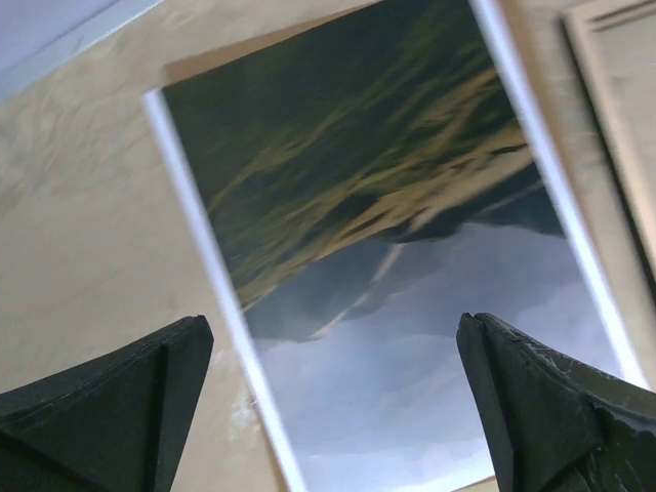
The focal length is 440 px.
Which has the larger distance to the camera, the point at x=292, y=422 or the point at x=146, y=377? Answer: the point at x=292, y=422
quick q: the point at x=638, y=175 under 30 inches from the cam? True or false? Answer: true
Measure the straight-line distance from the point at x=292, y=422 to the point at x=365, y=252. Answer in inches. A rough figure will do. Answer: 6 inches
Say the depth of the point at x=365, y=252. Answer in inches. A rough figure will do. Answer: 14 inches
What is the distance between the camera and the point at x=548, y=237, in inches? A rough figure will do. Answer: 14 inches
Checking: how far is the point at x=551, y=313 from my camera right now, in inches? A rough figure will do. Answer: 13 inches
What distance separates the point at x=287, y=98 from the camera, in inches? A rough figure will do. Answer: 15 inches
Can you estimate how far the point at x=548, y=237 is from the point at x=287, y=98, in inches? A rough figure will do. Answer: 10 inches
